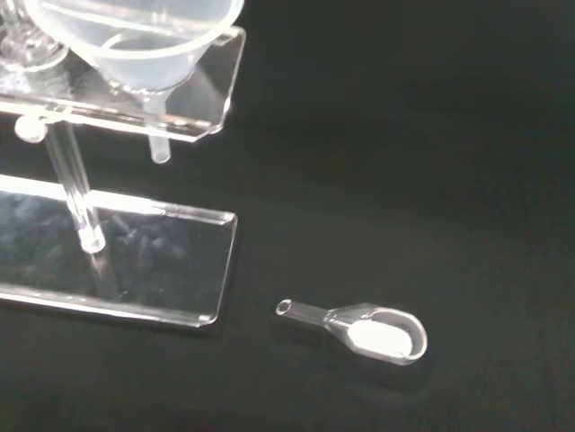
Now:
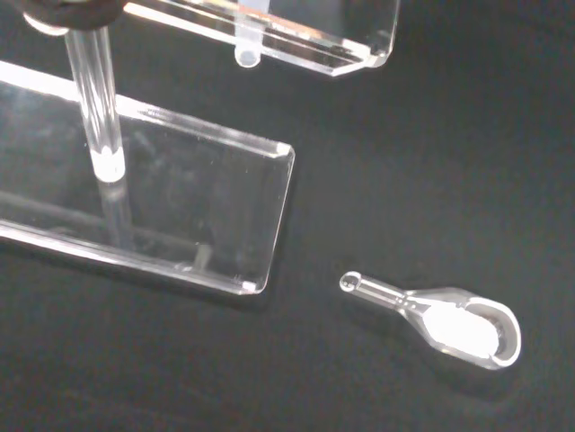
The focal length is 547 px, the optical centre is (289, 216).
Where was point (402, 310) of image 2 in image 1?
[326, 326]
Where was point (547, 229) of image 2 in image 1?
[448, 255]
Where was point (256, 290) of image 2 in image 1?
[208, 321]
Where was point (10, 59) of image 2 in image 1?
[19, 175]
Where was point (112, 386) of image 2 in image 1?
[98, 402]
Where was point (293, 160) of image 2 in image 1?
[236, 224]
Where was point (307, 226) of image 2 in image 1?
[250, 271]
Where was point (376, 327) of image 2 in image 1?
[309, 342]
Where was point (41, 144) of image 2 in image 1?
[42, 231]
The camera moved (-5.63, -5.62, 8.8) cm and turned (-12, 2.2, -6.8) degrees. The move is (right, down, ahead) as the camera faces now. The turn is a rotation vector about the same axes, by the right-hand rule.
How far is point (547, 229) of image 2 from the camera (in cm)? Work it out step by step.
Same point in image 1: (448, 255)
Lens distortion: small
With the camera's turn undone = (448, 255) rotated by (12, -2.2, 6.8) degrees = (427, 158)
Parallax in x = 427 - 547 = -120 px
Pixels from centre = 427 - 289 = 138 px
Depth = (focal length * move right - pixels from centre * move ahead) / parallax = (547 * (-5.63) - 138 * 8.8) / (-120) = (-3079.61 - 1214.4) / (-120) = -4294.01 / (-120) = 35.8 cm
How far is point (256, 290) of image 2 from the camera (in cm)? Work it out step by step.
Same point in image 1: (208, 321)
Lens distortion: small
With the camera's turn undone = (208, 321) rotated by (12, -2.2, 6.8) degrees = (183, 194)
Parallax in y = 194 - 290 = -96 px
Pixels from centre = 194 - 216 = -22 px
Depth = (focal length * move down - pixels from centre * move ahead) / parallax = (547 * (-5.62) - (-22) * 8.8) / (-96) = (-3074.14 - (-193.6)) / (-96) = -2880.54 / (-96) = 30.0 cm
